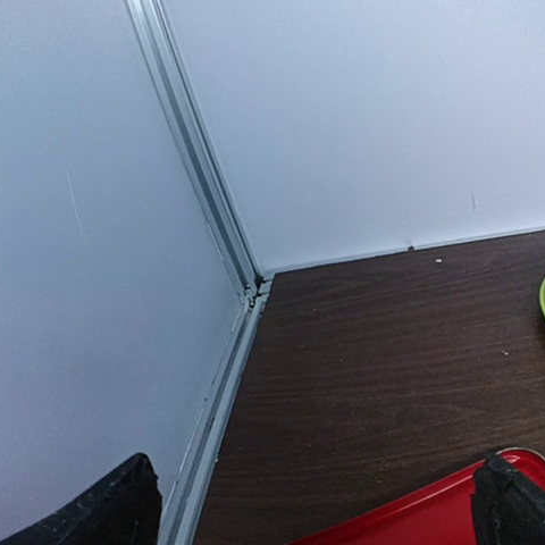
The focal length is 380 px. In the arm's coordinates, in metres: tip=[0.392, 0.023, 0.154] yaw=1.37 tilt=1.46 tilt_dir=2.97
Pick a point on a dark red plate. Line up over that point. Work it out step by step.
Dark red plate: at (432, 516)
Spot straight below the gripper: below the picture
Gap right in the picture ≈ 0.038 m
Gap up in the picture ≈ 0.043 m
Picture right, in the arm's axes = (cos(yaw), sin(yaw)) = (cos(1.37), sin(1.37)) = (0.199, 0.980)
Picture up, in the arm's axes = (-sin(yaw), cos(yaw)) = (-0.980, 0.199)
Move = gap right * picture right + gap up * picture up = 0.038 * (0.199, 0.980) + 0.043 * (-0.980, 0.199) = (-0.035, 0.046) m
New position = tip + move = (0.392, 0.023) + (-0.035, 0.046) = (0.357, 0.069) m
Distance to move = sqrt((-0.035)^2 + 0.046^2) = 0.058 m
Lined up before the move (within 0.02 m)? 0.058 >= 0.02, so no
